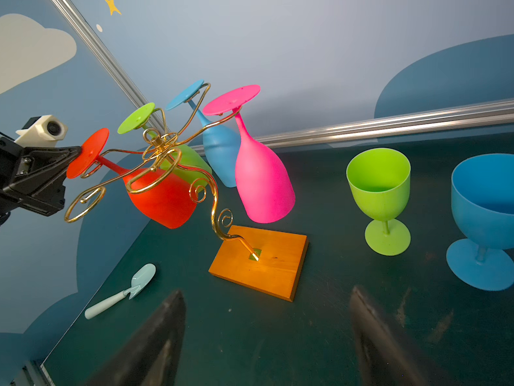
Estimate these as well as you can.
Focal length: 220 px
Does the blue cup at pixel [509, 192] come after or before the image centre in a left-to-right scan?
A) before
B) after
=> B
Sliding the camera sideways to centre the green goblet, which way should it move, left or right?
A) left
B) right
=> B
Would a rightward swipe starting at the blue cup, as seen by the camera, head toward the green goblet?
A) no
B) yes
=> A
